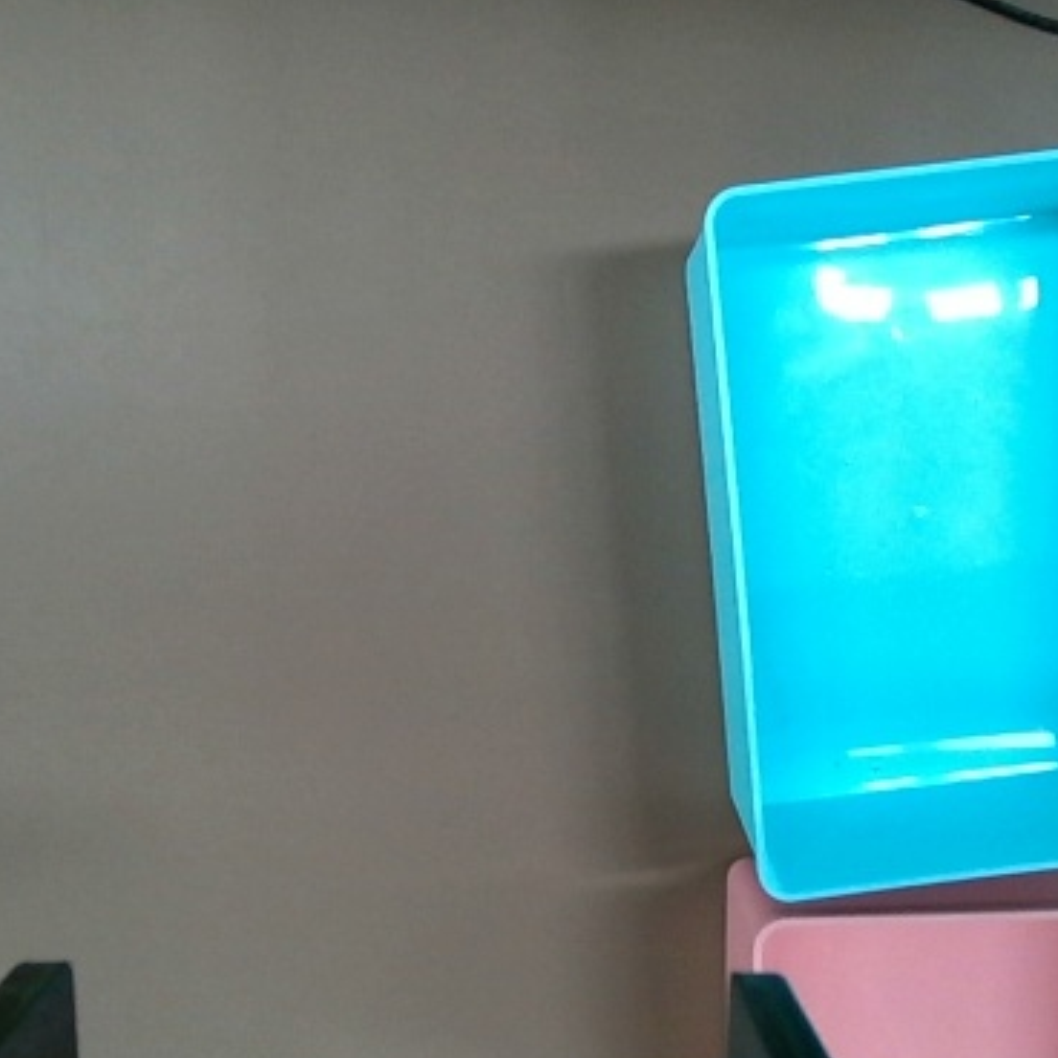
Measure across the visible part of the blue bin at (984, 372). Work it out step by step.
Actual size ≈ 32.0 cm
Edge pixels: (972, 162), (1033, 870)
Size in the image = √((1033 − 972)² + (870 − 162)²) = 711 px
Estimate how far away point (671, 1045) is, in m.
0.627
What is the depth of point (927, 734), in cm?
60.6
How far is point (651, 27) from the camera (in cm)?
55.3
